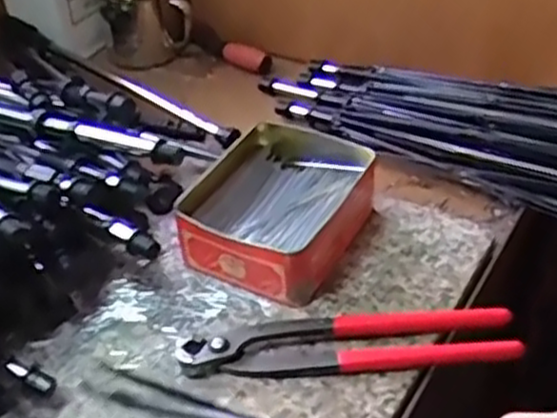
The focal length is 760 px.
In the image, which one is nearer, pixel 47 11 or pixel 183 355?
pixel 183 355

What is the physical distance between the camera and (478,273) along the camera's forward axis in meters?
0.50

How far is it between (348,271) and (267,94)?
0.861 feet

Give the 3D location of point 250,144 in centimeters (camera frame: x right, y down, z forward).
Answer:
(-2.1, -4.8, 56.5)

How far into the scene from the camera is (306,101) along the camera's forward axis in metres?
0.68

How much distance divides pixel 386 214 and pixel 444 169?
0.07m

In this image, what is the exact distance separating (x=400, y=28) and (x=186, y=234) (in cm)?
32.7

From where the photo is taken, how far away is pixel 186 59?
31.49 inches

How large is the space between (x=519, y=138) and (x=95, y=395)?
36.0cm

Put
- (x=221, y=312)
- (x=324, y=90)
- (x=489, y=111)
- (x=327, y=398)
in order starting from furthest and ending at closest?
1. (x=324, y=90)
2. (x=489, y=111)
3. (x=221, y=312)
4. (x=327, y=398)

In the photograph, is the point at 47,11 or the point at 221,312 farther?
the point at 47,11

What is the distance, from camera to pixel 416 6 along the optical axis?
2.212ft

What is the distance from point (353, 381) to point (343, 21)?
40.6 centimetres

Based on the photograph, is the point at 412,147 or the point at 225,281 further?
the point at 412,147

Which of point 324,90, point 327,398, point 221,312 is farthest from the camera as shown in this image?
point 324,90

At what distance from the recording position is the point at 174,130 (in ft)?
1.88

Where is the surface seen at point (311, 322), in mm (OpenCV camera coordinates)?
(20, 68, 456)

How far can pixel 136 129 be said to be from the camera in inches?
22.33

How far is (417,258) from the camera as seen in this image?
1.684 feet

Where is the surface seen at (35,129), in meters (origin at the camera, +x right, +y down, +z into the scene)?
(-0.162, -0.053, 0.505)

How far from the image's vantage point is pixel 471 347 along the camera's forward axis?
0.43m

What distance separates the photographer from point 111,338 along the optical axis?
1.552 ft

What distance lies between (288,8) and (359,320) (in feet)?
1.30
